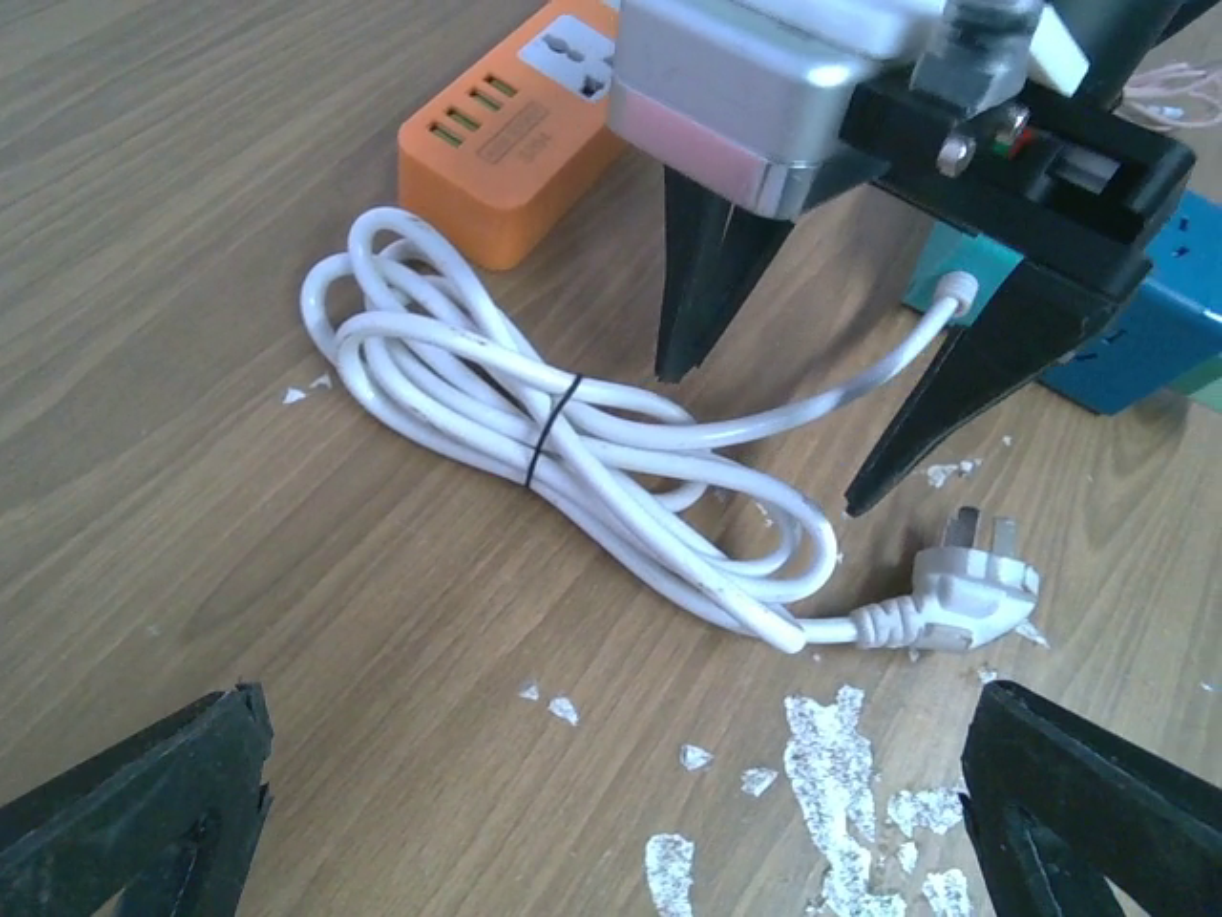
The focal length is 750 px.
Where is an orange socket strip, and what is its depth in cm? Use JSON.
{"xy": [510, 144], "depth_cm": 24.5}
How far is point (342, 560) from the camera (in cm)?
21.1
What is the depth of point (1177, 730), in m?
0.241
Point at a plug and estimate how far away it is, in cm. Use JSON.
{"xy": [974, 593], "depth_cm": 21.4}
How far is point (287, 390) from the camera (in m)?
0.229
